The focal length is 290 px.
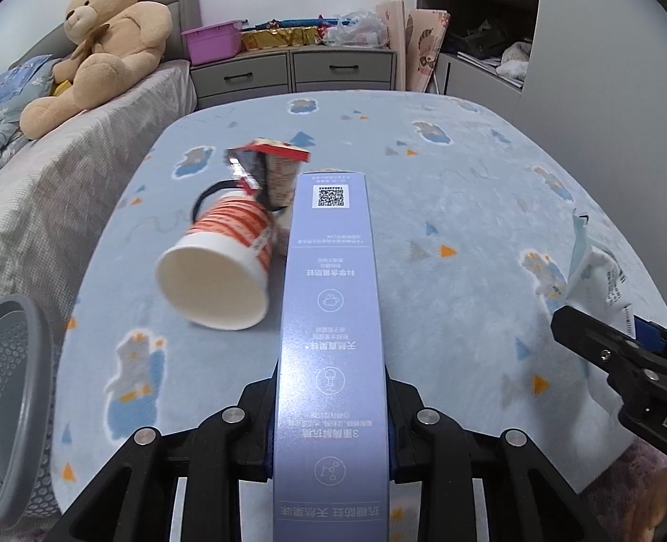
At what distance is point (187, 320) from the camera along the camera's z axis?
19.1cm

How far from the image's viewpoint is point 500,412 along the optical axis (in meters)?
0.148

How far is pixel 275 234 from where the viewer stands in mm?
207

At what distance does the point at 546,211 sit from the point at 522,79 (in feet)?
2.562

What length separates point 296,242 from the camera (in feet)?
0.347

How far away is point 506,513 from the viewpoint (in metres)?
0.041

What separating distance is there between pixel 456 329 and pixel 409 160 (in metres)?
0.227

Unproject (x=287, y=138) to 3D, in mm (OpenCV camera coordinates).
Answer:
(-62, -183, 371)

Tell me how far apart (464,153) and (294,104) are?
30.8 centimetres

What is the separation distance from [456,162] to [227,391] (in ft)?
1.171

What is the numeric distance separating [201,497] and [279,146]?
0.167 m

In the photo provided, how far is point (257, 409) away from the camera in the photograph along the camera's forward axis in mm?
78

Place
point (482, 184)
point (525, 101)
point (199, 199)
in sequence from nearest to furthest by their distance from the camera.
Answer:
point (199, 199) → point (482, 184) → point (525, 101)

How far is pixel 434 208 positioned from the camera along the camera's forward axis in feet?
0.895

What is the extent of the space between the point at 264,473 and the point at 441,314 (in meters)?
0.166

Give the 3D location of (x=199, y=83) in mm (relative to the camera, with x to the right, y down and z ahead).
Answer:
(-600, -869, 1033)

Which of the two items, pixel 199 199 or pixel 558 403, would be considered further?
pixel 199 199

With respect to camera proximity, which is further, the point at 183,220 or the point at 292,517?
the point at 183,220

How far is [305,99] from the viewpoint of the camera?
1.598ft

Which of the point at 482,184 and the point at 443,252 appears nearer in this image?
the point at 443,252

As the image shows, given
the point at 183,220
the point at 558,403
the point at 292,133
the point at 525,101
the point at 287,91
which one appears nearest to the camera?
the point at 558,403

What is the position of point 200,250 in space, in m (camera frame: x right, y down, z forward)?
(-0.069, -0.011, 0.142)

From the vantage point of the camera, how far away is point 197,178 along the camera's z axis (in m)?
0.312
